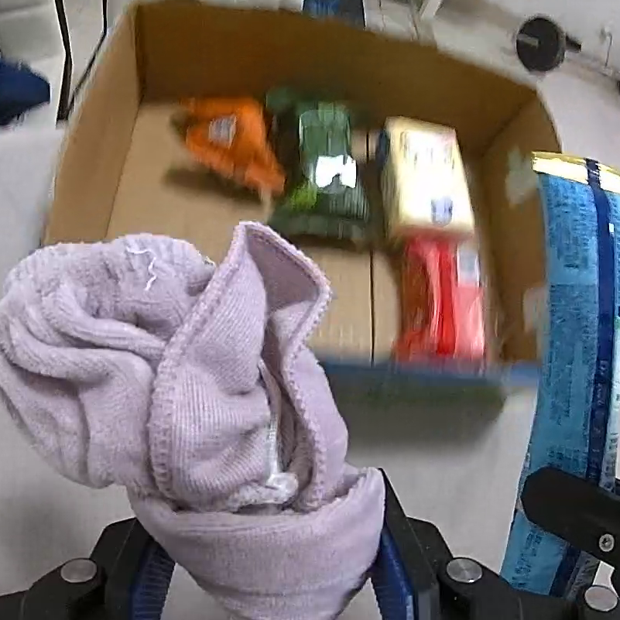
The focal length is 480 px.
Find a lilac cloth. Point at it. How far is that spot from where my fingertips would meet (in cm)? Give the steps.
Where the fingertips would meet: pixel (263, 477), depth ≈ 13.1 cm
Lilac cloth: pixel (172, 371), depth ≈ 7.4 cm
Ahead = object depth - fingertip depth = 7.4 - 13.1 = -5.7 cm
Right of the fingertips ≈ -1.4 cm
Down from the fingertips ≈ -3.2 cm
Straight-line distance = √(ahead² + right² + down²) = √((-5.7)² + (-1.4)² + (-3.2)²) = 6.7 cm
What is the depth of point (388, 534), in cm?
9.1
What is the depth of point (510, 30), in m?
1.71
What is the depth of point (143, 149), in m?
0.35
